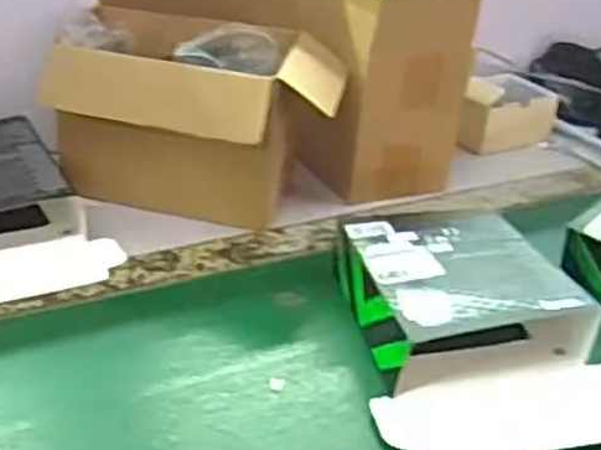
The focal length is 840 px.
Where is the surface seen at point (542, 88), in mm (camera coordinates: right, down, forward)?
(320, -181, 1135)

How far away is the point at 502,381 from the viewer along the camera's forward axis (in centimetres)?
67.6

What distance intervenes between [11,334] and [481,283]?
0.38m

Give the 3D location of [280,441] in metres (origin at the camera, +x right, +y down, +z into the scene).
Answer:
(-0.015, 0.156, 0.615)

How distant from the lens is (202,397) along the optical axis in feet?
2.09

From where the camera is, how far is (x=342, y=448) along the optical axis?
24.28 inches

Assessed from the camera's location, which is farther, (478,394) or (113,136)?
(113,136)

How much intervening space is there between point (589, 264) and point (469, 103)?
0.31 meters

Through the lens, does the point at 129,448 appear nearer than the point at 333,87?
Yes

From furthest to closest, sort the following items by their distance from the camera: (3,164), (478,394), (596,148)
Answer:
1. (596,148)
2. (3,164)
3. (478,394)

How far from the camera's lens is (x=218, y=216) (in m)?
0.89

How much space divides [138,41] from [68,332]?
0.36m

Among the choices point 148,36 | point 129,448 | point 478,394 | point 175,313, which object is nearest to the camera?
point 129,448

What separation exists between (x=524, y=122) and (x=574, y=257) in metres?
0.34

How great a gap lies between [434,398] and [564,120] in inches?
24.12

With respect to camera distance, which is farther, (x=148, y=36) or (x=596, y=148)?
(x=596, y=148)

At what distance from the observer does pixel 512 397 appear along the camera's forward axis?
0.66 m

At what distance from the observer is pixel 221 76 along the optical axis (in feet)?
2.61

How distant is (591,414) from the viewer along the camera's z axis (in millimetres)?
646

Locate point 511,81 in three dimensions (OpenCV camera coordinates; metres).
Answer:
(0.281, -0.192, 1.142)

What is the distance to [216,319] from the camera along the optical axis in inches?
28.85

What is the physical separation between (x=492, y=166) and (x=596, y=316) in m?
0.43

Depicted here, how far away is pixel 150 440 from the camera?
59.3 centimetres
